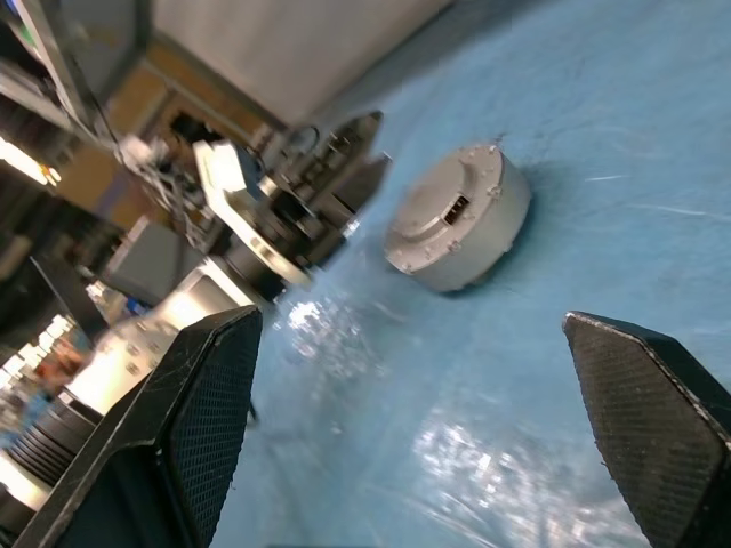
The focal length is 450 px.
How far should the jaws open to grab the round grey motor housing at (460, 219)? No need to be exact.
8 centimetres.

